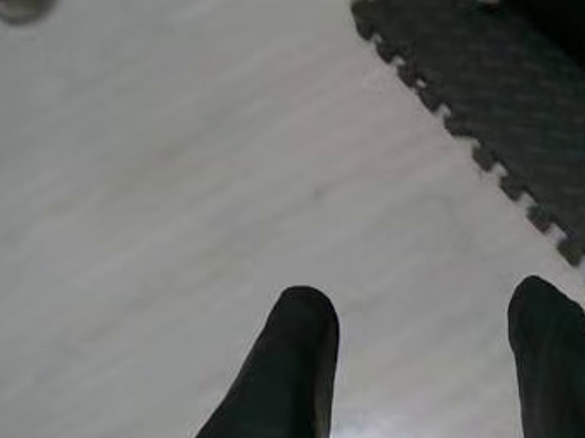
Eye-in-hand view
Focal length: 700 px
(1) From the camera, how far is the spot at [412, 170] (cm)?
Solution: 85.8cm.
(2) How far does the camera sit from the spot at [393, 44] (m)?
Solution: 0.935m.
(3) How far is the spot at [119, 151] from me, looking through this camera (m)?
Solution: 0.958m.
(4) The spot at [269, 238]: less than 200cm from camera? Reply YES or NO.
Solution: YES.
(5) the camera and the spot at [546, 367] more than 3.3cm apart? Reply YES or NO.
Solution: YES.
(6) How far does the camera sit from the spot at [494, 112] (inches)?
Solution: 33.9in.
